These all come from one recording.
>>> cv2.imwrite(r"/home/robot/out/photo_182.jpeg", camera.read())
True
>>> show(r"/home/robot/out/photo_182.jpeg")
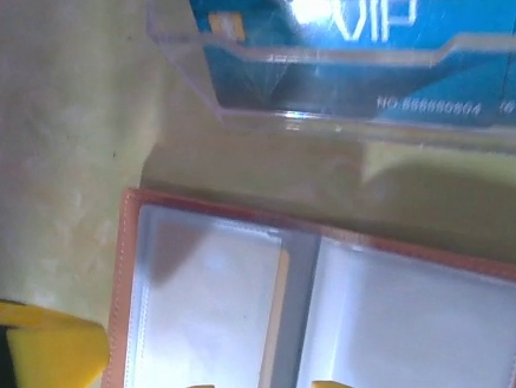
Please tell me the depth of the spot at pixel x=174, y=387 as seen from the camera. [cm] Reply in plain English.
Roughly 16.9 cm.
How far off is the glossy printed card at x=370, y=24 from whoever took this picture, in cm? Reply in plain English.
11.9 cm.
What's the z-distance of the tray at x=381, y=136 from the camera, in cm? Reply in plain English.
That's 14.6 cm.
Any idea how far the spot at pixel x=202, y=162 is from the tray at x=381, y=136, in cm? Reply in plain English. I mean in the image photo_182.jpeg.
About 6.7 cm.
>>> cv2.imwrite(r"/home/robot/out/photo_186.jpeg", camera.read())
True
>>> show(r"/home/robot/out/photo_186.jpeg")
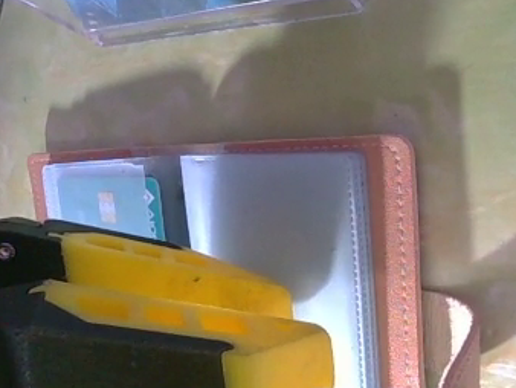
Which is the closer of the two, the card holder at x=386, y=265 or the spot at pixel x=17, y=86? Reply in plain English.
The card holder at x=386, y=265.
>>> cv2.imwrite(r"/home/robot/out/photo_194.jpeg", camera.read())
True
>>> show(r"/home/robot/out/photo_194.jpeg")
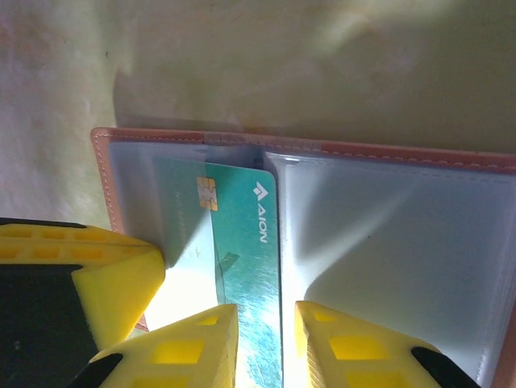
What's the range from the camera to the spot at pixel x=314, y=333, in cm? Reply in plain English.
7.1 cm or so.
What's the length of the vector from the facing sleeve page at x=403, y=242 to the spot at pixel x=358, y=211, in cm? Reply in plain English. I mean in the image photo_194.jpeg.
~1.4 cm
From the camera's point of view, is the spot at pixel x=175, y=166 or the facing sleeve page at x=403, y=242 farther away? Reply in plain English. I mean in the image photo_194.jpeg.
the spot at pixel x=175, y=166
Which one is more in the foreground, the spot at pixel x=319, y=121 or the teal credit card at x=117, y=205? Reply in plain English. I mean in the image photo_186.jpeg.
The nearer one is the spot at pixel x=319, y=121.
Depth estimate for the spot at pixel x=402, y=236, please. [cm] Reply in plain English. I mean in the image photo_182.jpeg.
Estimated at 14.4 cm.
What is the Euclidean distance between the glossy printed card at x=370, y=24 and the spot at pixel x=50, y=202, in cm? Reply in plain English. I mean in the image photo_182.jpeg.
Straight line: 16.3 cm.
